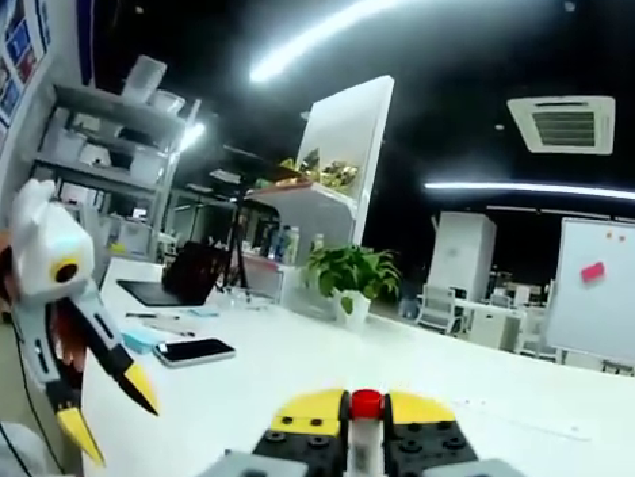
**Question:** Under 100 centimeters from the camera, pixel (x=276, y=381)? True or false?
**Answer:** true

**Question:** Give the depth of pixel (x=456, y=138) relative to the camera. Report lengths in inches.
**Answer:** 121.2 inches

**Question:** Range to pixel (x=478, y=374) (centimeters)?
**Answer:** 60.3 centimeters

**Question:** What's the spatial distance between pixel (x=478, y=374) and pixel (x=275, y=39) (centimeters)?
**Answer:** 307.3 centimeters

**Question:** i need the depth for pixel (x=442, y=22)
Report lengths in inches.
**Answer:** 61.9 inches

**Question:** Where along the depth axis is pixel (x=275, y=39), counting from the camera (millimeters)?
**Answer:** 2357 millimeters

